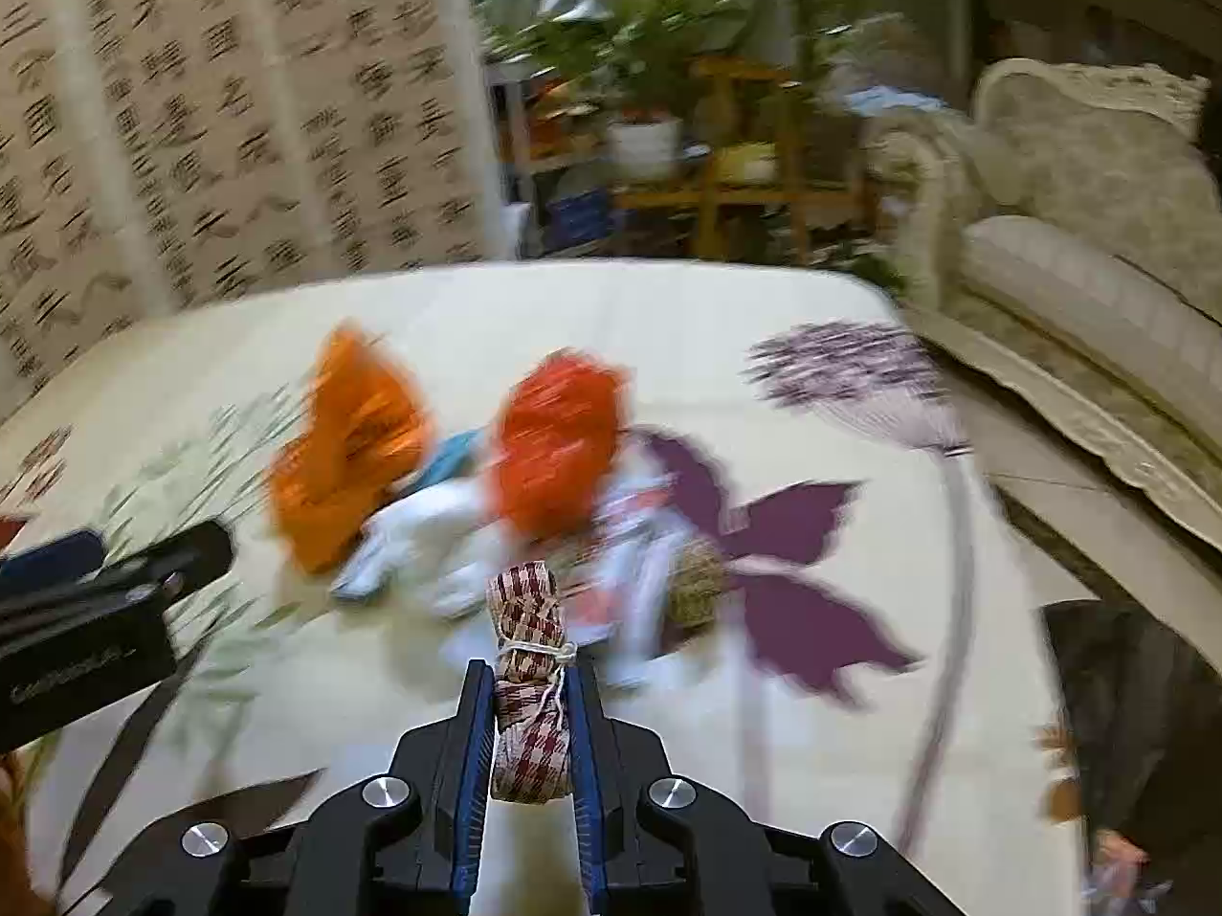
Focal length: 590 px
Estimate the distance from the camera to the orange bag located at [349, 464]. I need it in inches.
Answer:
8.3 in.
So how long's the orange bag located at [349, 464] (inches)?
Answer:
3.5 in.
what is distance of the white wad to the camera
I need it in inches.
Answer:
6.9 in.
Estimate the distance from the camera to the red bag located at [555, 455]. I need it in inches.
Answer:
6.8 in.
